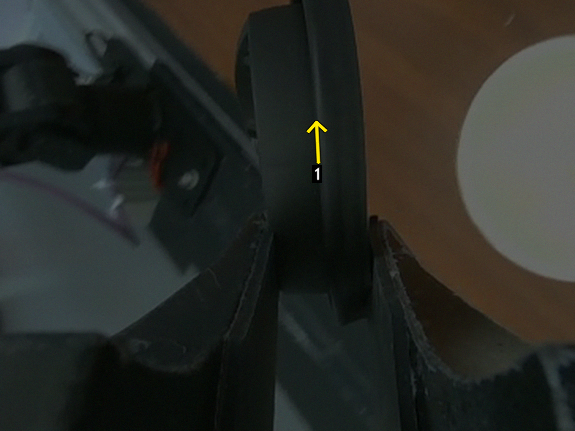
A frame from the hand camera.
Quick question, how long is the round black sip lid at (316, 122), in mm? The longest measurement of the round black sip lid at (316, 122) is around 61 mm.
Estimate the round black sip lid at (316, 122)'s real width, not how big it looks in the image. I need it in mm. The width across the round black sip lid at (316, 122) works out to 21 mm.
